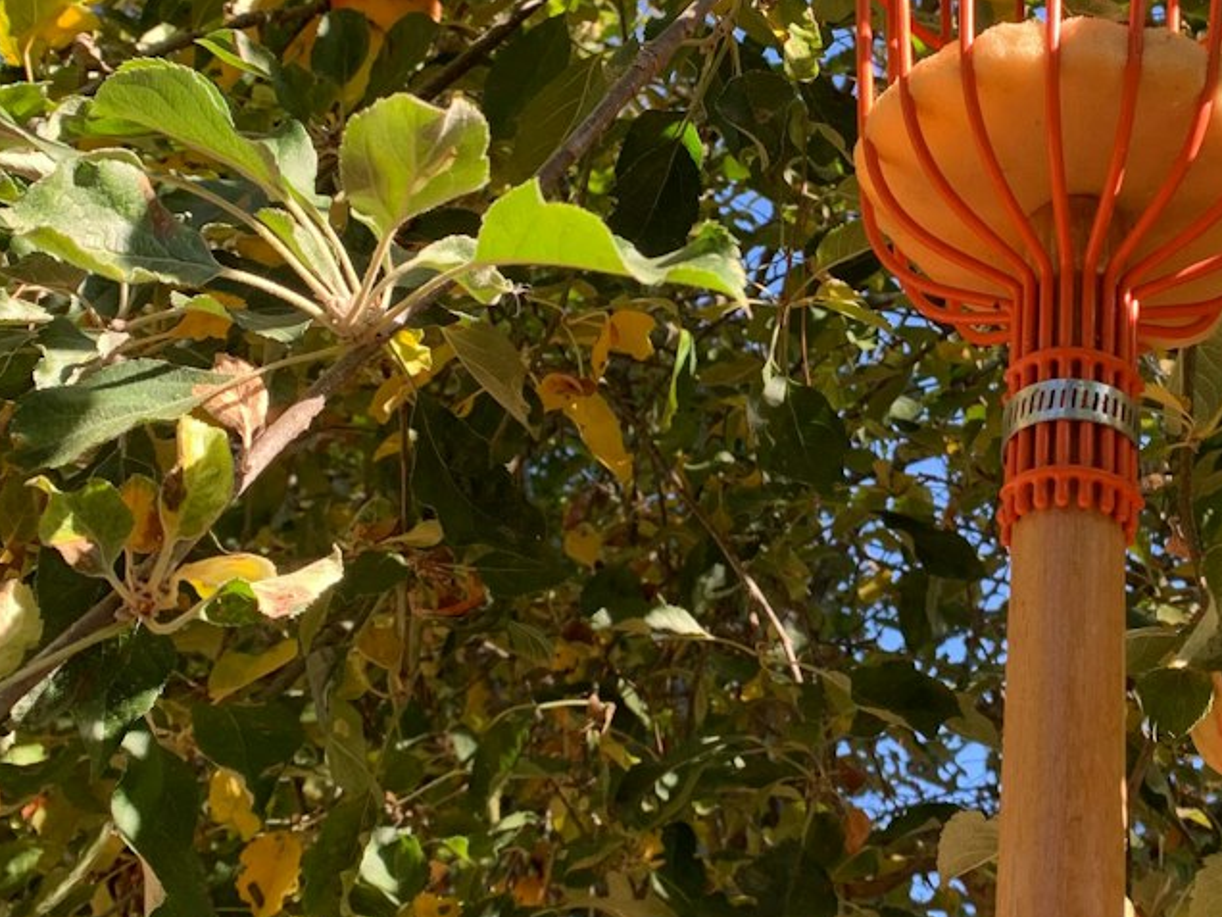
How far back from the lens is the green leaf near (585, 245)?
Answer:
That's 92.9cm.
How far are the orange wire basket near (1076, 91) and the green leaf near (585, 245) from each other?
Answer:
I'd say 15.5cm.
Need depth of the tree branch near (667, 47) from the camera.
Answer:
123.9cm or so.
